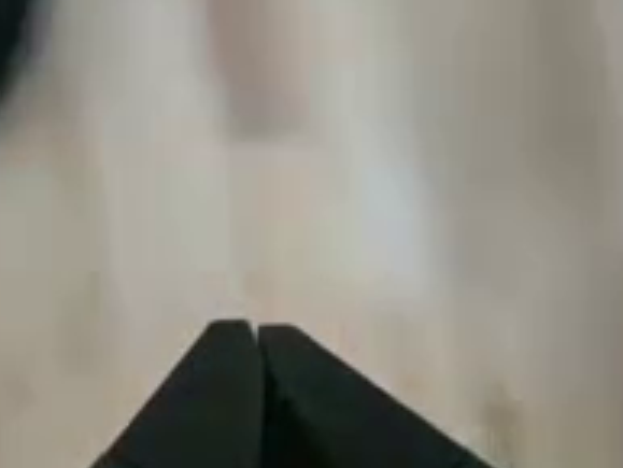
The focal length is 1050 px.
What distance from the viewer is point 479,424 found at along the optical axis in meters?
0.364

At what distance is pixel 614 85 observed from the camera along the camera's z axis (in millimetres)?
370

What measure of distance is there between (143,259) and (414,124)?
0.104 metres

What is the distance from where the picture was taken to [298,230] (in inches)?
14.23

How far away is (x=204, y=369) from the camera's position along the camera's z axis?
0.308 ft

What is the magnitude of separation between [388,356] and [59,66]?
0.496 feet

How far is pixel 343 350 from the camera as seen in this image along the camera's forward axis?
36.2 centimetres

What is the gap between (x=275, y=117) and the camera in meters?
0.362

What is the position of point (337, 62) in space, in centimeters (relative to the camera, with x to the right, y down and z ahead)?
(0.8, -5.9, 36.4)

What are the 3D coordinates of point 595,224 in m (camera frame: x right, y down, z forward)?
(0.093, -0.004, 0.368)

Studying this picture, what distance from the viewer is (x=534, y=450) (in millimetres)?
365

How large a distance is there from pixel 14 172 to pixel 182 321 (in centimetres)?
7.8

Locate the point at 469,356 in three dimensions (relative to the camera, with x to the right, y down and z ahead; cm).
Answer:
(5.1, 4.1, 36.4)

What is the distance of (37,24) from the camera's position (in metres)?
0.355

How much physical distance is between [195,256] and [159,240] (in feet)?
0.044

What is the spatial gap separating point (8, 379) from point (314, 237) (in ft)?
0.382

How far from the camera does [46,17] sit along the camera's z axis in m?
0.358

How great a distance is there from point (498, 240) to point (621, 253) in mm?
40
